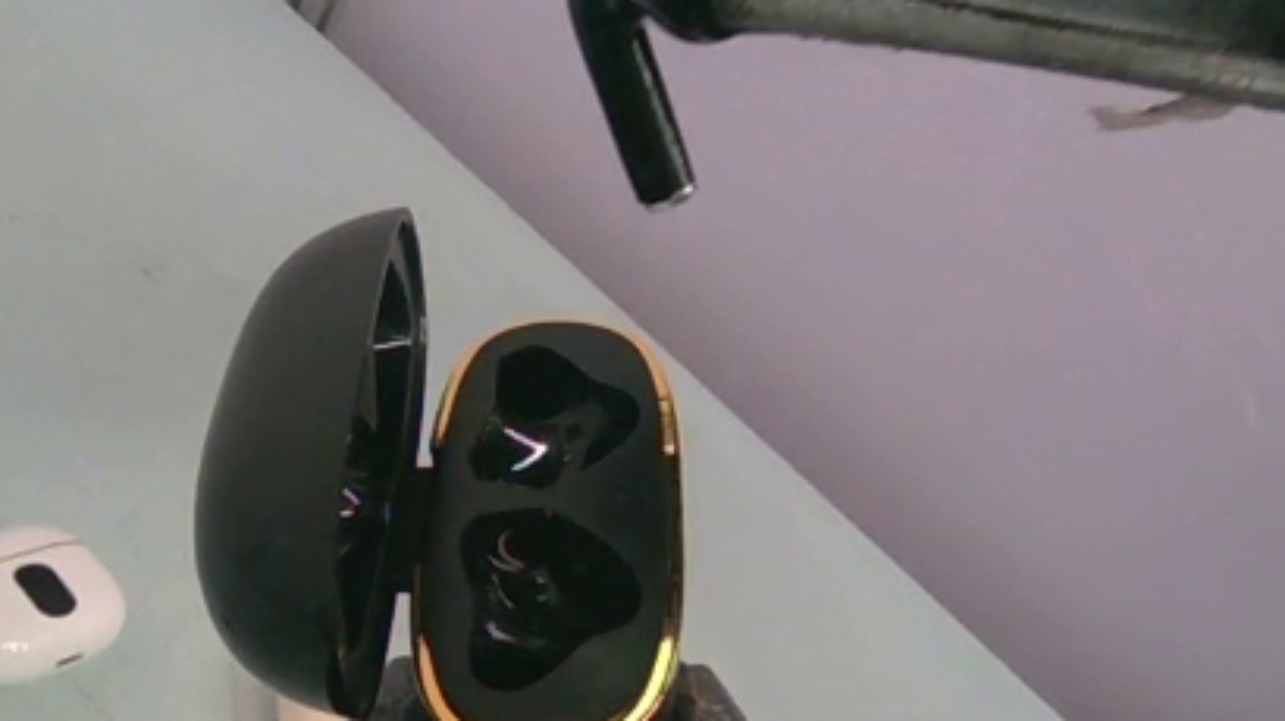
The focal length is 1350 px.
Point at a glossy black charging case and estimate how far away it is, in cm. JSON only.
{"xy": [518, 528], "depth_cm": 12.0}
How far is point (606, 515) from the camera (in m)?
0.120
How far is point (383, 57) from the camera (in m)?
0.861
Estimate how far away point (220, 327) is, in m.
0.542
